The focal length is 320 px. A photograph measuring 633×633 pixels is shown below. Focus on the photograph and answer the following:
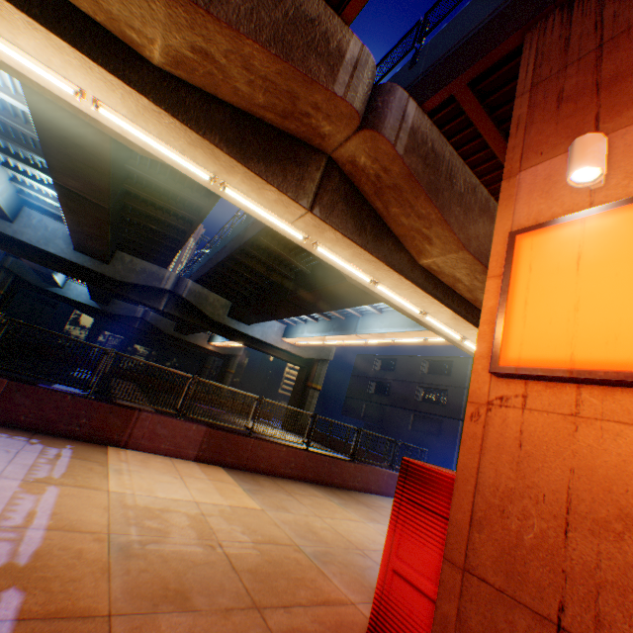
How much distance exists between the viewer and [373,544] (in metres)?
6.76

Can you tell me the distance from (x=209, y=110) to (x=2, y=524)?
22.2 ft

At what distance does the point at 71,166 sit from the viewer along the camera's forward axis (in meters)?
11.1

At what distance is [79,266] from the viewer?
21969 millimetres

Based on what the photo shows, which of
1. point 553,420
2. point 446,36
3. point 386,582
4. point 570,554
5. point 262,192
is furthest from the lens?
point 446,36

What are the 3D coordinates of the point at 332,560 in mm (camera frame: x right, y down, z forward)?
(278, 4146, 5383)

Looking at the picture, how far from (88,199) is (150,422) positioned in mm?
10467

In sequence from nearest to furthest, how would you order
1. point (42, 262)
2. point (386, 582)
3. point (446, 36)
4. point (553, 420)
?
1. point (553, 420)
2. point (386, 582)
3. point (446, 36)
4. point (42, 262)

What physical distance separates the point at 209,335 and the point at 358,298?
1633 inches

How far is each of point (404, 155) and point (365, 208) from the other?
1543 millimetres

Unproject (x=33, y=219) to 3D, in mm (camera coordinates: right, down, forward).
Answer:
(-18088, -6219, 20203)

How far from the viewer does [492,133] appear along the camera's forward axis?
705 cm

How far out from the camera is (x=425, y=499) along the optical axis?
352 centimetres

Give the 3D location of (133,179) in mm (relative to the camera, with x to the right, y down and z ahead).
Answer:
(-8061, -6019, 13906)

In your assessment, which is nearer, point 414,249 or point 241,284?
point 414,249

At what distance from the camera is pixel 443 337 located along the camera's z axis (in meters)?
13.7

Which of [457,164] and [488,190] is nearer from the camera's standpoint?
[457,164]

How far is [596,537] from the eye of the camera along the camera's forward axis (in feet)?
7.42

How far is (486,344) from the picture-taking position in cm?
351

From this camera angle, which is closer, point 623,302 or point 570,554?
point 570,554

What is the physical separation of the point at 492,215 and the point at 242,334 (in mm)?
23443

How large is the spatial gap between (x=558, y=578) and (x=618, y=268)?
2.46 metres

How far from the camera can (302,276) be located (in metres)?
17.3
